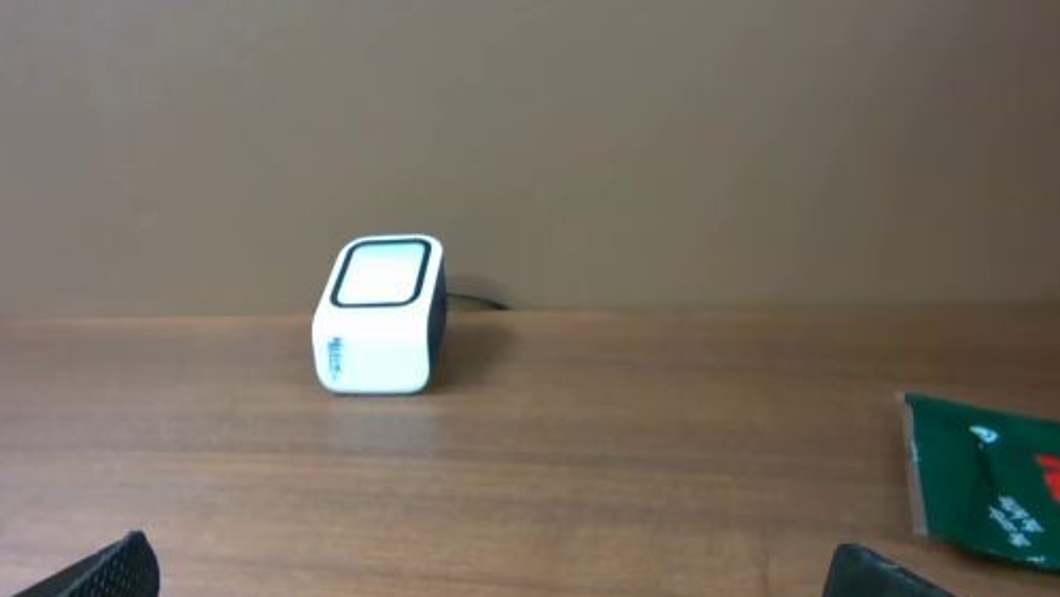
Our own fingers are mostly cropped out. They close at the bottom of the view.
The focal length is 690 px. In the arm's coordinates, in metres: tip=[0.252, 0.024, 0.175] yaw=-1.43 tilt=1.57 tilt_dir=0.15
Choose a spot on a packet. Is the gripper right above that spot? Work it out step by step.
Packet: pixel (1046, 493)
Going straight down, the gripper lands: below the picture
Offset right in the picture ≈ 0.266 m
Offset up in the picture ≈ 0.209 m
Picture right, in the arm's axes = (cos(yaw), sin(yaw)) = (cos(-1.43), sin(-1.43)) = (0.140, -0.990)
Picture up, in the arm's axes = (-sin(yaw), cos(yaw)) = (0.990, 0.140)
Move = offset right × picture right + offset up × picture up = 0.266 × (0.140, -0.990) + 0.209 × (0.990, 0.140) = (0.244, -0.234) m
Target = tip + move = (0.252, 0.024) + (0.244, -0.234) = (0.496, -0.210) m
Length of the move = √(0.244² + (-0.234)²) = 0.338 m
Lined up (within 0.02 m)? 0.338 ≥ 0.02, so no
